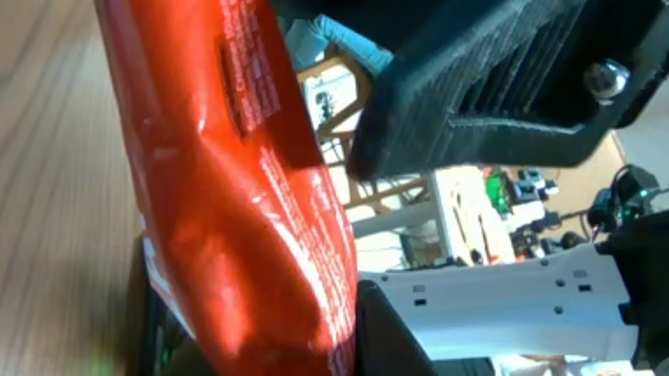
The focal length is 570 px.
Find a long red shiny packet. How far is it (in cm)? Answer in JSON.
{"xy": [249, 233], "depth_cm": 6.0}
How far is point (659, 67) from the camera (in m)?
0.108
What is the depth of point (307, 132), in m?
0.067
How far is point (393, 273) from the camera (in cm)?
41.6
